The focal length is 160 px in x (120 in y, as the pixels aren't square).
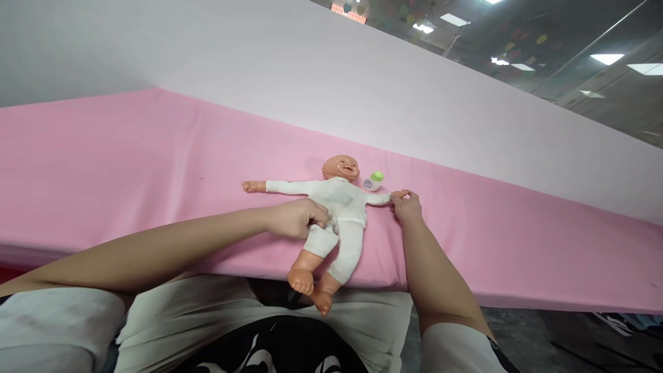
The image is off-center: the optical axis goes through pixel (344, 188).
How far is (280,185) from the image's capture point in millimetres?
432

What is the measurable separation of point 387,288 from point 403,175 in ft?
1.848

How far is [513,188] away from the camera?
3.862 feet

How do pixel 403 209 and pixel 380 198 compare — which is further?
pixel 380 198

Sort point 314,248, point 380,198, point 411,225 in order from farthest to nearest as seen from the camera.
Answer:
1. point 380,198
2. point 411,225
3. point 314,248

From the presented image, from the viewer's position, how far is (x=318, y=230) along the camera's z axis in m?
0.305

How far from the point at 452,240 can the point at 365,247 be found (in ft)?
1.065

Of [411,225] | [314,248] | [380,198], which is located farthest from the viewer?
[380,198]

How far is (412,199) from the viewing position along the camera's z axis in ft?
1.588

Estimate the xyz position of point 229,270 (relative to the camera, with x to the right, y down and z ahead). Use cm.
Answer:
(-21.9, 20.8, 30.8)

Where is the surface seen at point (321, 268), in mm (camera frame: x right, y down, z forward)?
(-49, 229, 344)

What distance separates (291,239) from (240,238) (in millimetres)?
109

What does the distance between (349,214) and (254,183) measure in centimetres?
27.0

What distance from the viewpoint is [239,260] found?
0.314 m

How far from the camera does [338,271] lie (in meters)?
0.293

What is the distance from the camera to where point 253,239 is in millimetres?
344

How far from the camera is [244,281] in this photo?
0.461 m

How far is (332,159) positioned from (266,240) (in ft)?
1.093

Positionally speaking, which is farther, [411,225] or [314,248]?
[411,225]

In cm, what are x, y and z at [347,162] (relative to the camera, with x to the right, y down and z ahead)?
(1.1, -9.7, 48.3)

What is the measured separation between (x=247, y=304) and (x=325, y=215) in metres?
0.415

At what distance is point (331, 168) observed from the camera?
1.584 feet
